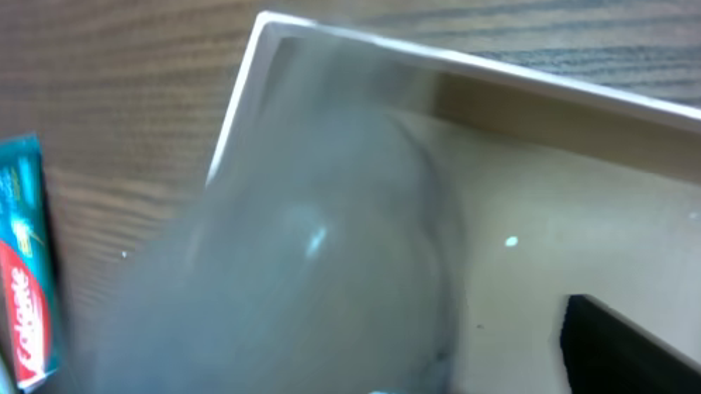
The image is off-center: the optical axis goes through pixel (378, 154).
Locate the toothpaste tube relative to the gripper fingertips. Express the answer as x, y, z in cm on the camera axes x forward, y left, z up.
(14.2, 19.6, 3.0)

